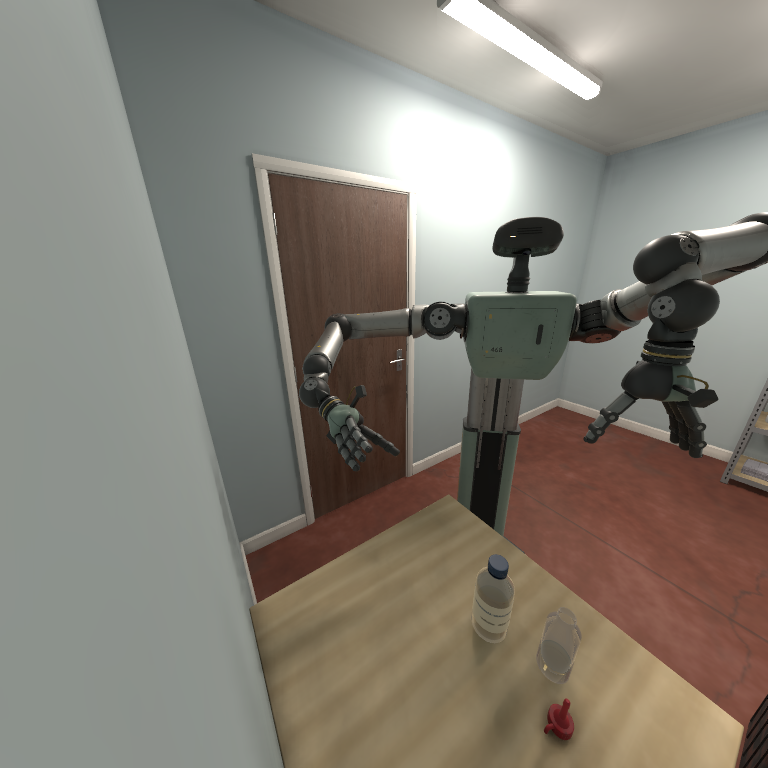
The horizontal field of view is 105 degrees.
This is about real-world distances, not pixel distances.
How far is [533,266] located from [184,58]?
2.53 meters

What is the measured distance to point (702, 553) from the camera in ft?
5.54

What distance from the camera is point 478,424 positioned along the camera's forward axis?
1.23 meters

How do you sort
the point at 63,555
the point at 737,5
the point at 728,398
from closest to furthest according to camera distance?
the point at 63,555 < the point at 737,5 < the point at 728,398

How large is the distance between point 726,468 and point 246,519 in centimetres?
343.8

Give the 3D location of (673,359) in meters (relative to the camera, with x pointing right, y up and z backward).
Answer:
(0.445, 0.038, -0.447)

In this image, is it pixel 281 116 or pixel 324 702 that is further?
pixel 281 116

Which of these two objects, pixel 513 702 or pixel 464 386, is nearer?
pixel 513 702

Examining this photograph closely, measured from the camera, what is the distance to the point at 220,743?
0.353 feet

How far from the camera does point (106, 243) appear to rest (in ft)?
0.43

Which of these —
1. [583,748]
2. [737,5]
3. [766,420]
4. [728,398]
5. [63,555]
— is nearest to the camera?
[63,555]

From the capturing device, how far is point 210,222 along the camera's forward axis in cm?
122.5

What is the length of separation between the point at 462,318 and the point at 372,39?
1435 millimetres

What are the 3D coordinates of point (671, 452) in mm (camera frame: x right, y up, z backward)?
(2594, -618, -2625)

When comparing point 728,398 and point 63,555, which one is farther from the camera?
point 728,398

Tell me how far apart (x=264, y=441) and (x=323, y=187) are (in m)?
1.35

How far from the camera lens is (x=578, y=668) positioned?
51.4cm

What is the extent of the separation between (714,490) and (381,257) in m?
2.95

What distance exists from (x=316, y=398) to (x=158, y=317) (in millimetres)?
434

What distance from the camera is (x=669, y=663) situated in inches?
48.10

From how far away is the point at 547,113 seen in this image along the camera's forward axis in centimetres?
195.6

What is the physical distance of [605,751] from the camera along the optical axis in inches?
16.72

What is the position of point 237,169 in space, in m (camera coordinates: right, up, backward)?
(-0.617, 0.904, -1.226)
